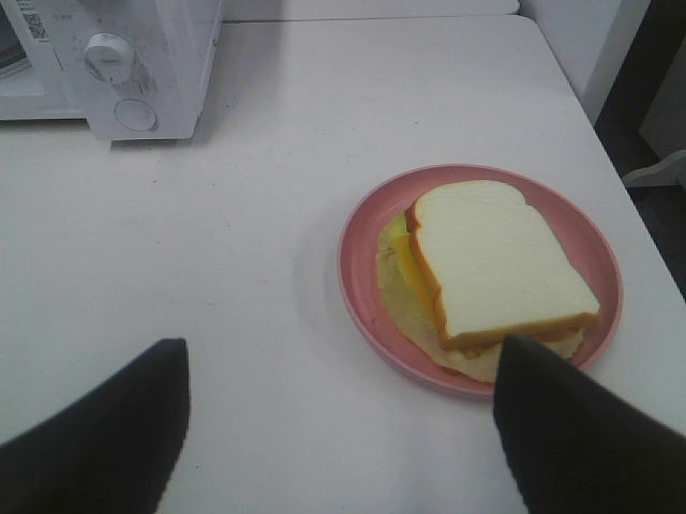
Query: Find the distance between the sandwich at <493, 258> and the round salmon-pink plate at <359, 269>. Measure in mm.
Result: That's roughly 102 mm.
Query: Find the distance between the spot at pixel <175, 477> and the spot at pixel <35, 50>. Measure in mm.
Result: That's roughly 351 mm.
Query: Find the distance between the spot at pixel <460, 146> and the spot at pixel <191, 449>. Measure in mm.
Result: That's roughly 359 mm.
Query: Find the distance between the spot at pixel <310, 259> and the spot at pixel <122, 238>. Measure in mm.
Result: That's roughly 162 mm.
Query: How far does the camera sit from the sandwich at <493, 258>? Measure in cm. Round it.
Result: 37 cm or so.
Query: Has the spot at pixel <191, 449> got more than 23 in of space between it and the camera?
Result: No
